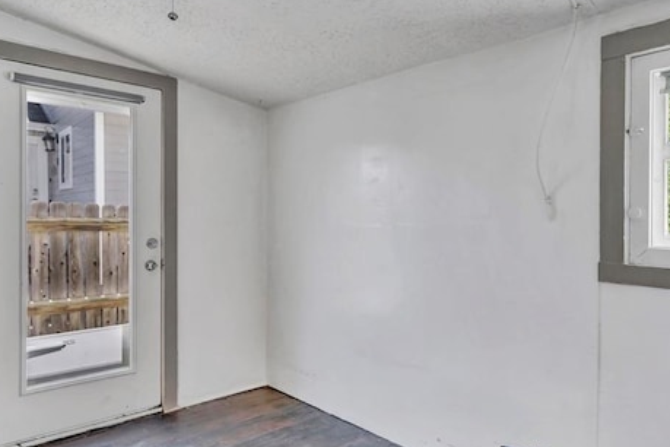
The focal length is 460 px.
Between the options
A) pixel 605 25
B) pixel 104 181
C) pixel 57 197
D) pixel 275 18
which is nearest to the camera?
pixel 605 25

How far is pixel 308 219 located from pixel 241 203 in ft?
1.85

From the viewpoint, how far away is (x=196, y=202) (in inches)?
124

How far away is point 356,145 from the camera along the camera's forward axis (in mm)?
2784

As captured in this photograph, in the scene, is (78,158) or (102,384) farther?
(78,158)

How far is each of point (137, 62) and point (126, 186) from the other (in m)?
0.78

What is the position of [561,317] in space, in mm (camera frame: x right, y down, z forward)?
(944, 393, 1866)

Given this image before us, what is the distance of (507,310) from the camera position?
2032 millimetres

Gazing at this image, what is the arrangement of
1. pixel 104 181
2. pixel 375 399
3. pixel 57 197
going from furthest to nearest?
pixel 57 197
pixel 104 181
pixel 375 399

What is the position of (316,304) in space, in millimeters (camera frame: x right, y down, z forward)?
(-124, 543, 3068)

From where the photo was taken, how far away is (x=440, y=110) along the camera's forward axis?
2.31m

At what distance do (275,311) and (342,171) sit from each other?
1228mm

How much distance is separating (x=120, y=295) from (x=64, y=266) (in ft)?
1.18

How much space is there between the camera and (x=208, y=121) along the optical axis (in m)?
3.20

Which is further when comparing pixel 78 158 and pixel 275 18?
pixel 78 158

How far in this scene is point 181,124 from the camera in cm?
308

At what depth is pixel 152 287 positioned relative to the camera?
2.97 meters

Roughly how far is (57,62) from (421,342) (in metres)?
2.55

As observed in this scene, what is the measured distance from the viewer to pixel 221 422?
283cm

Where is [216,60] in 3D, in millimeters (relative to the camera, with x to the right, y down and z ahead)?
(-687, -951, 2707)

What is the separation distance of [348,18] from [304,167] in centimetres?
126

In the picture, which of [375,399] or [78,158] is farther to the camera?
[78,158]

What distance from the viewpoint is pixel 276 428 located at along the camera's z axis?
2.74m
